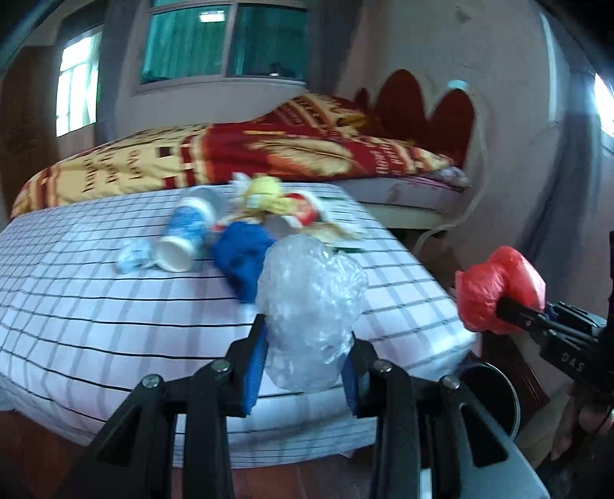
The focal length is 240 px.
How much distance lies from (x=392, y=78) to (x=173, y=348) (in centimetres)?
181.6

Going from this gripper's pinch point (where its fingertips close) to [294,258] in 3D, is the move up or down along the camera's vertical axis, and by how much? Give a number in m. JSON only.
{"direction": "up", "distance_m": 0.036}

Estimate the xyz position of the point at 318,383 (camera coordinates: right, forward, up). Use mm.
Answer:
(9, 108, -62)

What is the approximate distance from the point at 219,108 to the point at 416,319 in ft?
6.753

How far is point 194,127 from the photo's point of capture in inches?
43.88

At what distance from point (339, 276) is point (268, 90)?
211.4cm

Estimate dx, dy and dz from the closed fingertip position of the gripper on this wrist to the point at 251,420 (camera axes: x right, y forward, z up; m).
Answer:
(-0.037, 0.018, -0.088)

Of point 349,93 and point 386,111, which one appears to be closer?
point 386,111

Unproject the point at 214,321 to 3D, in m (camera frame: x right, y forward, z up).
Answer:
(-0.084, 0.216, -0.059)

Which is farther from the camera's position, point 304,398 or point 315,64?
point 315,64

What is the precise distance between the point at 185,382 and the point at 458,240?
122.5cm

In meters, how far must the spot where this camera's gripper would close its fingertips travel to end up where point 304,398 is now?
0.080

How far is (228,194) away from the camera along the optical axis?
1.649 feet

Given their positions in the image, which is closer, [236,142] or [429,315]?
[429,315]

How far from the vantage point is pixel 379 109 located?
1.367m

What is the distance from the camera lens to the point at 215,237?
30.0 centimetres

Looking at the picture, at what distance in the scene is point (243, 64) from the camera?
4.836 ft

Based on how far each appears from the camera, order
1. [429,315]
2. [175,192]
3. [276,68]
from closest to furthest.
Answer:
[429,315], [175,192], [276,68]

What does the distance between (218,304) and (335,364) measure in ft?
0.550

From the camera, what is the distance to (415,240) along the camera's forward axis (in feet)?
3.281

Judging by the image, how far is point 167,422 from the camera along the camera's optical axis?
55 mm

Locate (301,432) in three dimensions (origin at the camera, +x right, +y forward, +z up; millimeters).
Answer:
(2, 167, -150)

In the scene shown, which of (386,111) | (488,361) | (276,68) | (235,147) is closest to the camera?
(235,147)

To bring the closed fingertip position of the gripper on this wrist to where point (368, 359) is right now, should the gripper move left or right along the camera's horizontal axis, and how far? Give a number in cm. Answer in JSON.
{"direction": "right", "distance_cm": 2.7}

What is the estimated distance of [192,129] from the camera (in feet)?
3.046

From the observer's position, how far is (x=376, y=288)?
0.277 metres

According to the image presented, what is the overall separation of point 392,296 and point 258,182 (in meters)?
0.238
